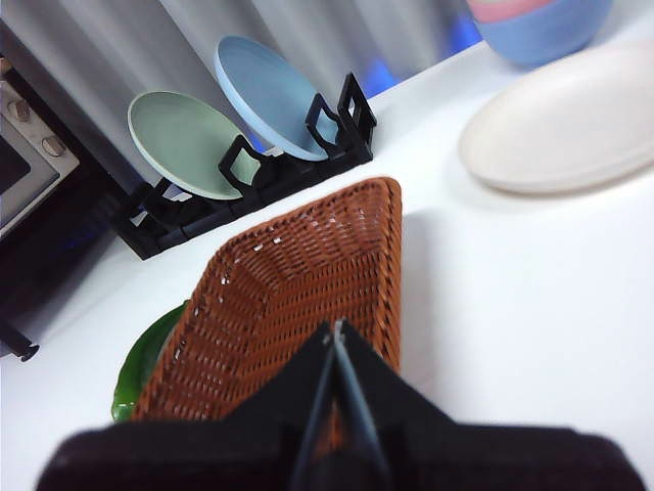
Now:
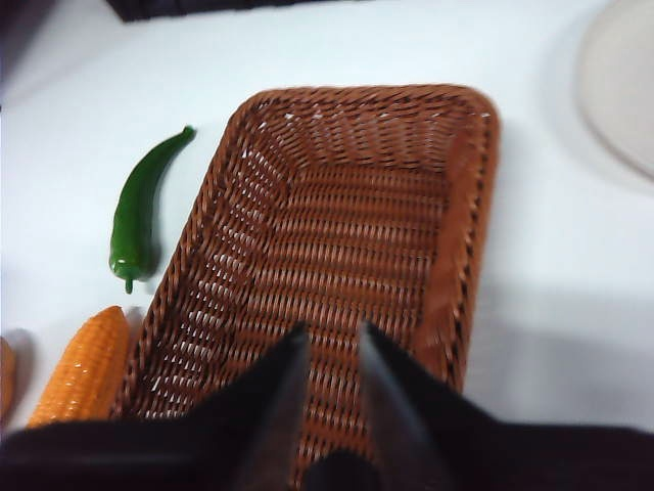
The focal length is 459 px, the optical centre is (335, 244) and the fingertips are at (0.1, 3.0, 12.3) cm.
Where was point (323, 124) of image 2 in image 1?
[282, 245]
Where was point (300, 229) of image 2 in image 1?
[275, 326]
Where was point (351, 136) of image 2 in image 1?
[305, 248]
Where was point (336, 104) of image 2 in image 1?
[287, 224]
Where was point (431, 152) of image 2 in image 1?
[368, 236]
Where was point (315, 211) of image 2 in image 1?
[286, 310]
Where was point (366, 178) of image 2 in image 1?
[324, 275]
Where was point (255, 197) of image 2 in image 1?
[234, 313]
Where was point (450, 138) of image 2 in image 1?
[375, 218]
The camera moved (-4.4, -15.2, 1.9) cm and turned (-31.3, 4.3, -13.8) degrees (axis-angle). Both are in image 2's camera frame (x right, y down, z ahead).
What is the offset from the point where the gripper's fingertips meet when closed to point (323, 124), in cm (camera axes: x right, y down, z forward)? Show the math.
Same point in image 1: (282, 245)
Lens distortion: small
With the camera's turn undone = (282, 245) rotated by (31.3, -4.3, 13.8) degrees = (270, -54)
Disparity in y = -54 − 124 = -178 px
Pixels from centre = -54 − 244 = -298 px
Depth = (focal length × move down − pixels from centre × move ahead) ÷ disparity = (459 × (-15.2) − (-298) × 1.9) ÷ (-178) = (-6976.8 − (-566.2)) ÷ (-178) = -6410.6 ÷ (-178) = 36.0 cm
Right of the camera = (x − centre x) × depth ÷ focal length = (323 − 335) × 36.0 ÷ 459 = -0.9 cm
Down from the camera = (y − centre y) × depth ÷ focal length = (124 − 244) × 36.0 ÷ 459 = -9.4 cm
Offset = (right, down, depth) − fingertips = (-0.9, -9.4, 36.0) − (0.1, 3.0, 12.3) = (-1.0, -12.4, 23.7) cm
Between the fingers? no
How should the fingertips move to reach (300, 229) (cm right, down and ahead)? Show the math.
Same point in image 1: (275, 326)
Lens distortion: small
With the camera's turn undone = (275, 326) rotated by (31.3, -4.3, 13.8) degrees = (247, 45)
Disparity in y = 45 − 229 = -184 px
Pixels from centre = 45 − 244 = -199 px
Depth = (focal length × move down − pixels from centre × move ahead) ÷ disparity = (459 × (-15.2) − (-199) × 1.9) ÷ (-184) = (-6976.8 − (-378.1)) ÷ (-184) = -6598.7 ÷ (-184) = 35.9 cm
Right of the camera = (x − centre x) × depth ÷ focal length = (300 − 335) × 35.9 ÷ 459 = -2.7 cm
Down from the camera = (y − centre y) × depth ÷ focal length = (229 − 244) × 35.9 ÷ 459 = -1.2 cm
Offset = (right, down, depth) − fingertips = (-2.7, -1.2, 35.9) − (0.1, 3.0, 12.3) = (-2.8, -4.2, 23.6) cm
Between the fingers? no
